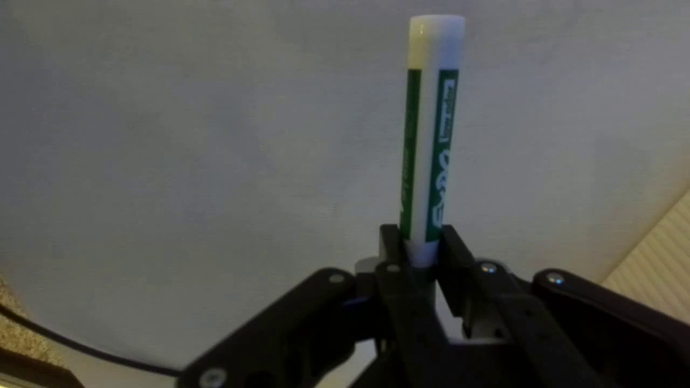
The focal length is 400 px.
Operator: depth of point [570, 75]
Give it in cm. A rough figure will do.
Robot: approximately 22 cm
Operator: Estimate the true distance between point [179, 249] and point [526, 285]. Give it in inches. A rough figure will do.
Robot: approximately 10 in
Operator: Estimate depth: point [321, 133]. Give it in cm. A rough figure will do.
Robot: approximately 25 cm
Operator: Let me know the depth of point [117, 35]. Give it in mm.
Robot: approximately 234 mm
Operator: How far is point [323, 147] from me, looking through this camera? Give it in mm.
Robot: approximately 252 mm
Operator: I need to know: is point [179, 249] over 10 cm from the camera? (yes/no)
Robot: yes
